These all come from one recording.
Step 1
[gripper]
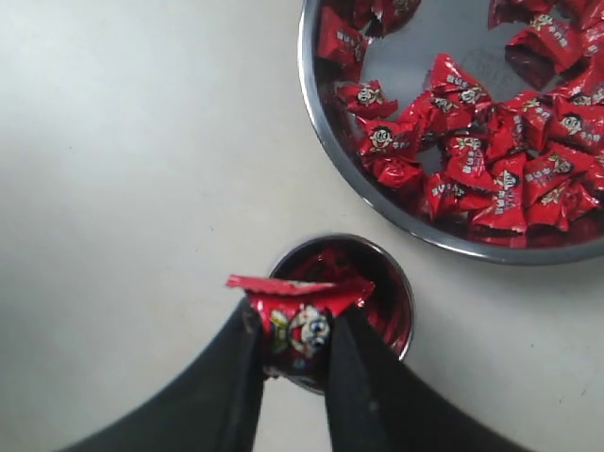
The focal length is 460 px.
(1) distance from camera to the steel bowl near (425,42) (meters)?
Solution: 0.293
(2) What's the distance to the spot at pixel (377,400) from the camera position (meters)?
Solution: 0.072
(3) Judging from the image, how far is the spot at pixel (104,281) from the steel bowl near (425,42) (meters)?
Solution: 0.243
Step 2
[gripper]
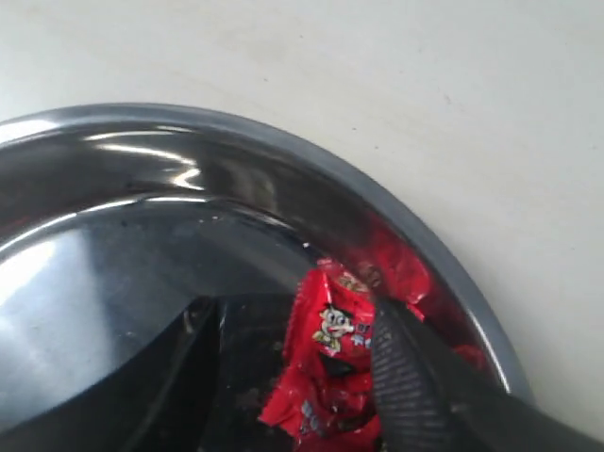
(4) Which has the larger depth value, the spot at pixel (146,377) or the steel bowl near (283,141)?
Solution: steel bowl near (283,141)
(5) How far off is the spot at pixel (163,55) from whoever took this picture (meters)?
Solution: 0.185
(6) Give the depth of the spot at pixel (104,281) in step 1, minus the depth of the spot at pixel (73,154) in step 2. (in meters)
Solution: 0.127
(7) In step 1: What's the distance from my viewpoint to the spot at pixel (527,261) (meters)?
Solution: 0.230
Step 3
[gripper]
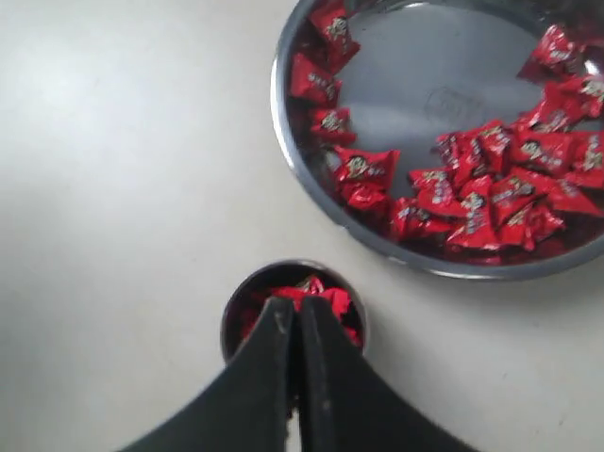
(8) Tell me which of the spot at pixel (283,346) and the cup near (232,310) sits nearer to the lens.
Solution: spot at pixel (283,346)
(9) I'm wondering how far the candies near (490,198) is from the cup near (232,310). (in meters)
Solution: 0.163
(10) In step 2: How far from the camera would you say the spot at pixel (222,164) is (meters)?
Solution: 0.153
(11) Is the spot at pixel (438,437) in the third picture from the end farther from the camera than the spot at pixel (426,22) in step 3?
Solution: No.
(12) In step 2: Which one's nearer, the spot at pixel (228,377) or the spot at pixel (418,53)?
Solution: spot at pixel (228,377)
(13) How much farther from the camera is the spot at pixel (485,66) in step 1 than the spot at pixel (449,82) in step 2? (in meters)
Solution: 0.097
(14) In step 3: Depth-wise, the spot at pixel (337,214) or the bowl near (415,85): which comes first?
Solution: spot at pixel (337,214)
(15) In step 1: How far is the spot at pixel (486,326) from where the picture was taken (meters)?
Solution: 0.270
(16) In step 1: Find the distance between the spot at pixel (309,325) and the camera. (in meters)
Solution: 0.101
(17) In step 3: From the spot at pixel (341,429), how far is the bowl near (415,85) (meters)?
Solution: 0.283
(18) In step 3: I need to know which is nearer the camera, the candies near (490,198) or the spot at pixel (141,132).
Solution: candies near (490,198)
